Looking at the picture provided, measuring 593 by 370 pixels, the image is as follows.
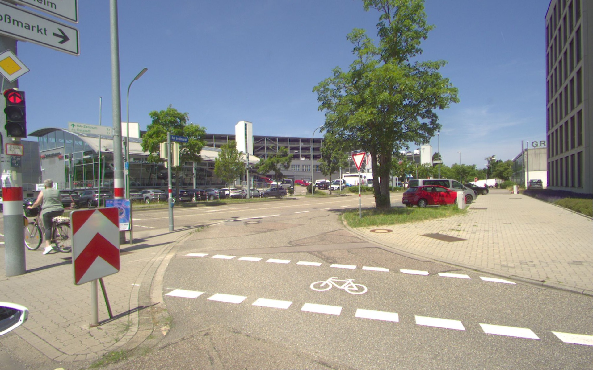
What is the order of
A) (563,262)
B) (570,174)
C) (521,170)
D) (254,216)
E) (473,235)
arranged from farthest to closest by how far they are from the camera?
(521,170), (570,174), (254,216), (473,235), (563,262)

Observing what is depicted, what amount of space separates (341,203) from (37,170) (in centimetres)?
6511

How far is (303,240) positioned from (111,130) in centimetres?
624

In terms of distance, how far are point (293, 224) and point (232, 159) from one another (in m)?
23.5

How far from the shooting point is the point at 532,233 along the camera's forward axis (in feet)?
29.8

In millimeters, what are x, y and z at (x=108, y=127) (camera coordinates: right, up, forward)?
(-5270, 1710, 8497)

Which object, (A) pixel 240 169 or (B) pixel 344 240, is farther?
(A) pixel 240 169

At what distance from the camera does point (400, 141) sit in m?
13.4

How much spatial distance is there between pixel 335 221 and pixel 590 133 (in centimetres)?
2534

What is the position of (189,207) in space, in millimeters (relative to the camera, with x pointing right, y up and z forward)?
(-8435, -1287, 23782)

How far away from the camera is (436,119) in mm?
15593

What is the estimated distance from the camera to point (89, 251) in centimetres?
749

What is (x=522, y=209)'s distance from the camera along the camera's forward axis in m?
16.5

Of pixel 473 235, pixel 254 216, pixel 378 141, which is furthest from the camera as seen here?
pixel 254 216

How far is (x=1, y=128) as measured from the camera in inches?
211

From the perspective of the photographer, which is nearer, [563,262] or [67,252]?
[563,262]

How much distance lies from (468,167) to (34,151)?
92.8m

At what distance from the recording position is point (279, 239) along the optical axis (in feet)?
30.6

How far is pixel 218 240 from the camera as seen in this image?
9099mm

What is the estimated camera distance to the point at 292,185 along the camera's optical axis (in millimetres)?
49077

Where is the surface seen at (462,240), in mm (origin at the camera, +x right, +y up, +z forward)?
(4623, -1345, 8468)

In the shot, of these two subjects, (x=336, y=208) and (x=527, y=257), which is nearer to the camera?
(x=527, y=257)

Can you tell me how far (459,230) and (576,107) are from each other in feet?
92.5
